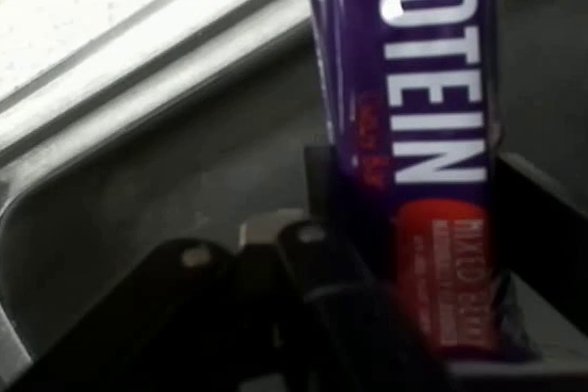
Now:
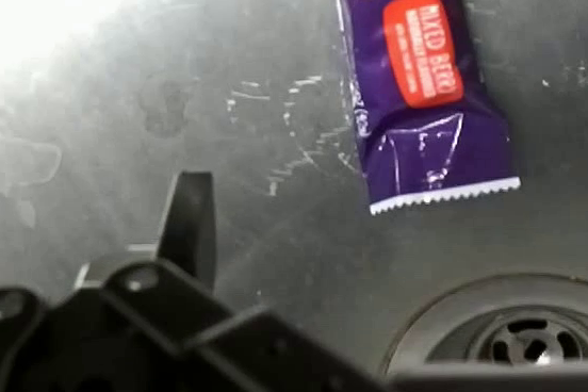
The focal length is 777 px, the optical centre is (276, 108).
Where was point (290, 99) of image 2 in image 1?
hidden
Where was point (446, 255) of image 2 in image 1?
hidden
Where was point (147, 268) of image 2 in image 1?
on the gripper
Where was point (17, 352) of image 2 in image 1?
on the gripper
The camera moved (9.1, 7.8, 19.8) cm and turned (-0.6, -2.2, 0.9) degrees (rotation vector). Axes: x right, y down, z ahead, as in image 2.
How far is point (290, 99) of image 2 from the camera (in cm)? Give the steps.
Same point in image 1: hidden, so can't triangulate
Depth by eye: about 26.6 cm
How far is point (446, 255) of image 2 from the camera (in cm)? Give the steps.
Same point in image 1: hidden, so can't triangulate
Depth by eye: about 26.6 cm
